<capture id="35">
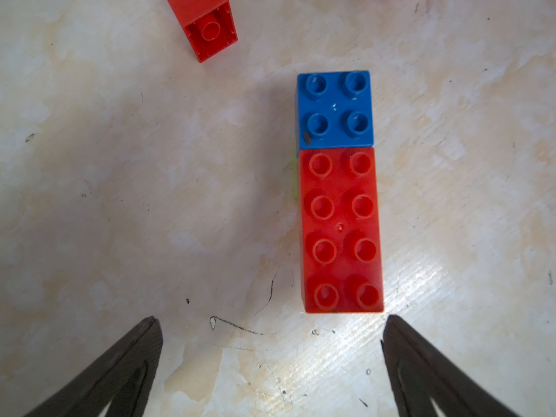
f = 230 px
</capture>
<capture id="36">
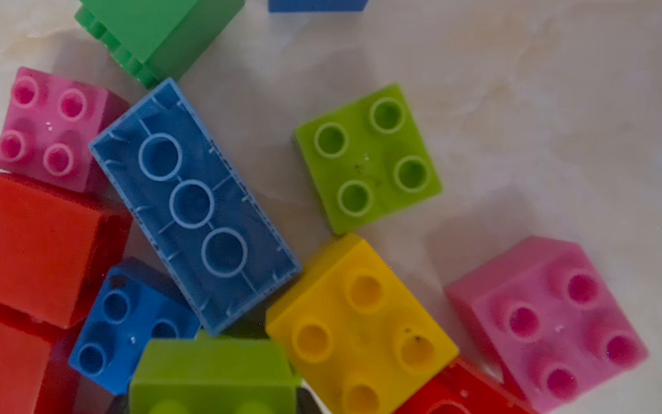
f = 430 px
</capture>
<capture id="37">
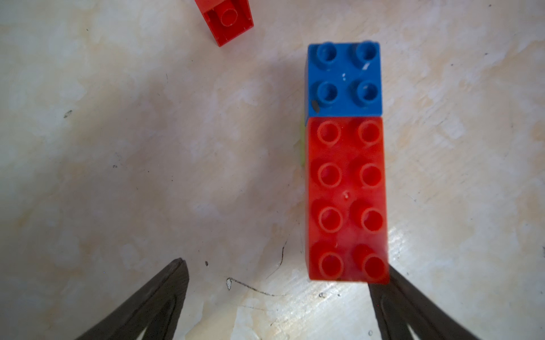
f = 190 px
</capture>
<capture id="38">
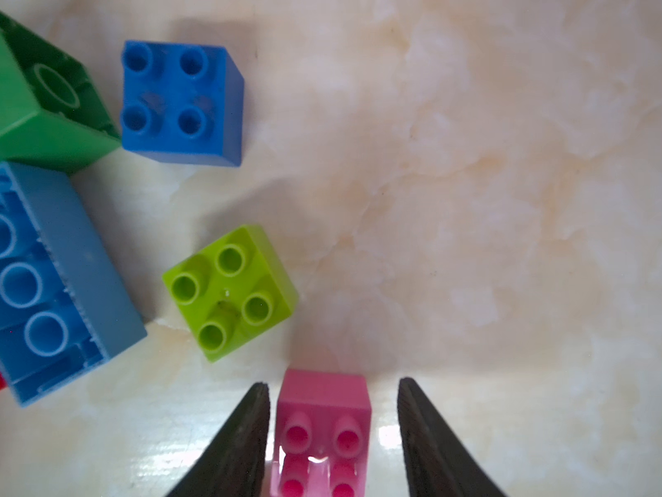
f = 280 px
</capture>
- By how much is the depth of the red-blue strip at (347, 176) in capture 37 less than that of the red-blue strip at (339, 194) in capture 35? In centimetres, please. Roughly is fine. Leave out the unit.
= 2
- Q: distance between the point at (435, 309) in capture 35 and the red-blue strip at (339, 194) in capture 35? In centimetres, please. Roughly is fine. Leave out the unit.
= 11
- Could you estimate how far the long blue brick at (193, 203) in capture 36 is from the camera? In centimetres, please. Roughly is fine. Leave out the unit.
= 12
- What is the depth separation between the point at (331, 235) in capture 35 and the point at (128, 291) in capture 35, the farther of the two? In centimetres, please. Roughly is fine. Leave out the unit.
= 5
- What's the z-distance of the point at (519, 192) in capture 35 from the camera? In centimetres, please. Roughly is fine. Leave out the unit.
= 16
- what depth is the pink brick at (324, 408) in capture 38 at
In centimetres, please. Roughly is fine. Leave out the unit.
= 9
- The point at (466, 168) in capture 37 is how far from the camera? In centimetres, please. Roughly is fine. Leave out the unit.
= 13
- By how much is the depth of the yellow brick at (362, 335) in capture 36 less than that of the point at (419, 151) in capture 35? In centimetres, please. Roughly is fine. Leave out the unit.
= 5
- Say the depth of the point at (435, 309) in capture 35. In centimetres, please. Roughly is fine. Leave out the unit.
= 15
